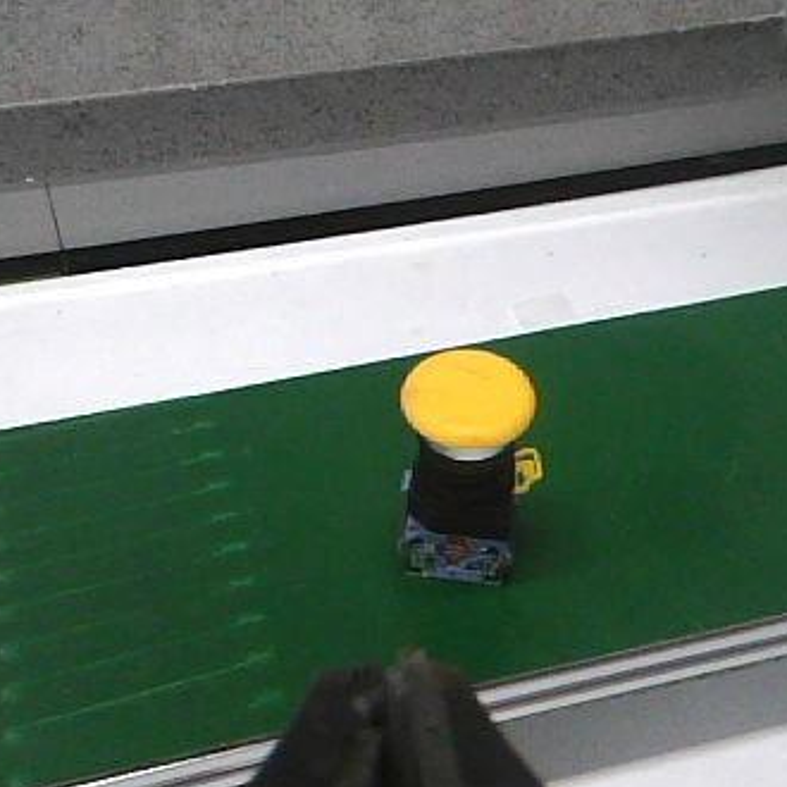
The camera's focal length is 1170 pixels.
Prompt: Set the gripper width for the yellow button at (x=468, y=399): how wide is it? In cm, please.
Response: 3.7 cm.

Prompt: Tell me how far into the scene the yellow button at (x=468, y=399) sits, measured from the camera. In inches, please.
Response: 12.9 in.

